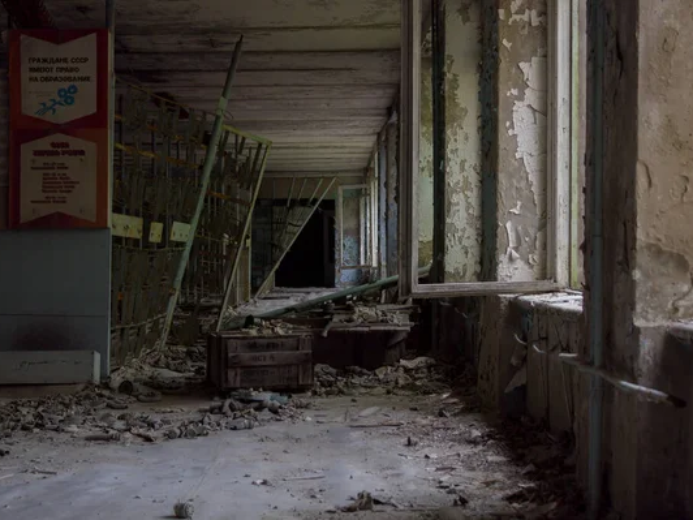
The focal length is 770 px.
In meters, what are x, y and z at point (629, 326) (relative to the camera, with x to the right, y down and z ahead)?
(0.88, 0.21, 2.41)

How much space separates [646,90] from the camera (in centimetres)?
236

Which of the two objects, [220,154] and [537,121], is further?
[220,154]

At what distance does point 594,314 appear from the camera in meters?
2.60

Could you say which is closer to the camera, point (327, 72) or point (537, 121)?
point (537, 121)

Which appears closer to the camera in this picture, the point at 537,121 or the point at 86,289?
the point at 537,121

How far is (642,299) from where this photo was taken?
93.8 inches

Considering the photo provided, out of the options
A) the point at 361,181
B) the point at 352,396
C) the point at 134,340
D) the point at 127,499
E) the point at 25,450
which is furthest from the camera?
the point at 361,181

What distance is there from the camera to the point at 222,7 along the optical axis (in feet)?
22.2

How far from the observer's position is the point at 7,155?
5.71m

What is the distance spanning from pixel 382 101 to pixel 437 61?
4843 millimetres

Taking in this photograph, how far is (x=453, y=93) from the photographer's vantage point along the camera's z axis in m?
5.58

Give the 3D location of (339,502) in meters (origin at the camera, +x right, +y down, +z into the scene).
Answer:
(-0.03, 0.95, 3.02)

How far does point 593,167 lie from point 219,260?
6668 millimetres

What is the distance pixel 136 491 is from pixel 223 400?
197 cm

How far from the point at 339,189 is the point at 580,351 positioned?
47.9ft

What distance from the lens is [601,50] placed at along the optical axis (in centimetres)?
260

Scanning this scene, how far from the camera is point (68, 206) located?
5.71 metres

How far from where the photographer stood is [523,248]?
4.53 m

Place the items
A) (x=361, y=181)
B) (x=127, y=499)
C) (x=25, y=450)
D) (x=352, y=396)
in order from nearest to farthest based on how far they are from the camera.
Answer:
(x=127, y=499), (x=25, y=450), (x=352, y=396), (x=361, y=181)

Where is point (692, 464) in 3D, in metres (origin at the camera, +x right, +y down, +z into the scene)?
(0.99, 0.58, 2.22)

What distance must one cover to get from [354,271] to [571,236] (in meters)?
14.5

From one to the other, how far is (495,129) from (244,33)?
12.3 ft
